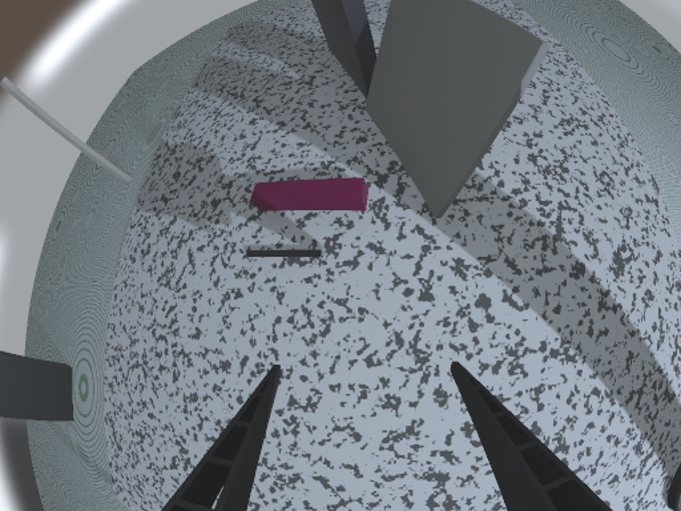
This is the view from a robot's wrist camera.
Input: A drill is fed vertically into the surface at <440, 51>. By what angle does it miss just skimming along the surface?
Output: 24°
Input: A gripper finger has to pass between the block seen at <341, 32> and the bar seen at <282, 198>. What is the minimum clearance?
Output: 0.127 m
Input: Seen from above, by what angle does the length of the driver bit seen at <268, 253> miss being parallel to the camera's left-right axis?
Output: 6°
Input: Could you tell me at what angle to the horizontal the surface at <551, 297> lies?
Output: 0°
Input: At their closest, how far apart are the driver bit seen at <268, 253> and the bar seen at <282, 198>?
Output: 0.041 m
